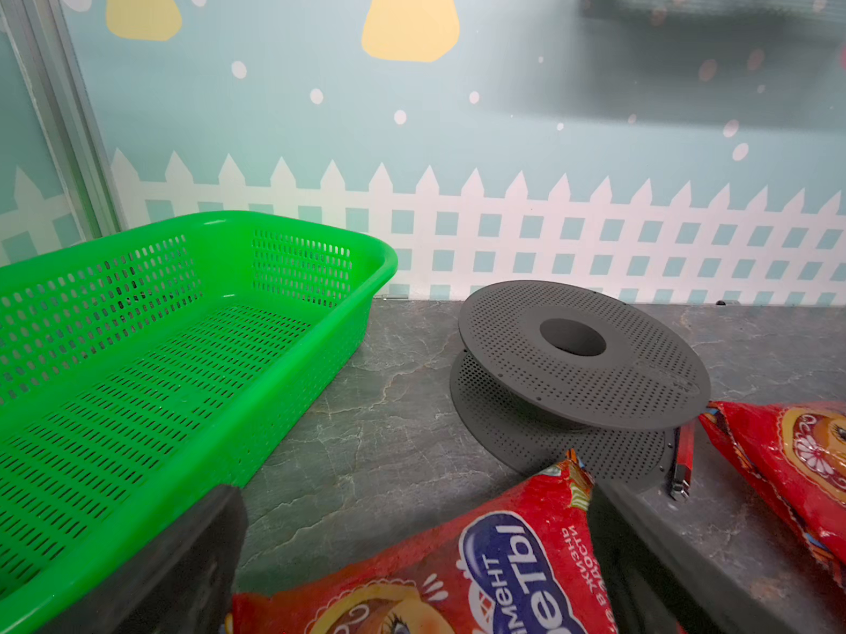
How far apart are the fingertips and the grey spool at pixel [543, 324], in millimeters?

About 264 mm.

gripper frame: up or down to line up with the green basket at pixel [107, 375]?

Down.

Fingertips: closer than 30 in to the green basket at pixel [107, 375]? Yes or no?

Yes.

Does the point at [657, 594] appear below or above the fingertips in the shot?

Below.

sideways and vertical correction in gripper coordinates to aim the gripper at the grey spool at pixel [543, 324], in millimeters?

121 mm to the right and 76 mm down.

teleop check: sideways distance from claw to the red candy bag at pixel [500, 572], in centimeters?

4.2 cm to the right.

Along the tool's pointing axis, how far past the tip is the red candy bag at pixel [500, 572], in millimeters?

About 35 mm.

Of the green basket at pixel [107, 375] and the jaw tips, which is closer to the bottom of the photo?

The jaw tips.

